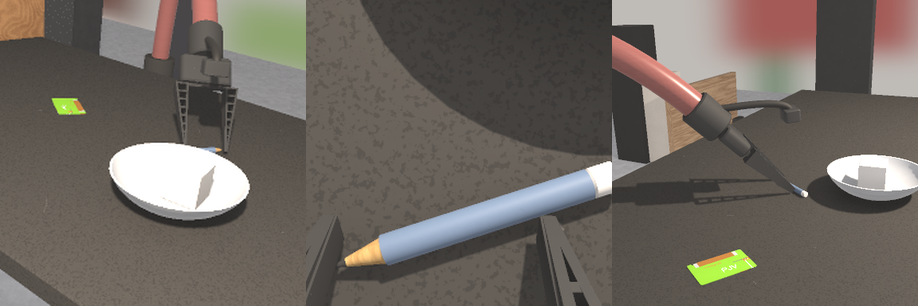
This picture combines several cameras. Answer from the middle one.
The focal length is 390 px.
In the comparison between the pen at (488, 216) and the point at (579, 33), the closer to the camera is the pen at (488, 216).
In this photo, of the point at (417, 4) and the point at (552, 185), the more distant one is the point at (417, 4).
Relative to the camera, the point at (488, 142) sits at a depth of 14cm.
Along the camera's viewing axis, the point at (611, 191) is 13cm out.
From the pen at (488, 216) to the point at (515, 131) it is 3cm.
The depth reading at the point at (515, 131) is 14cm.
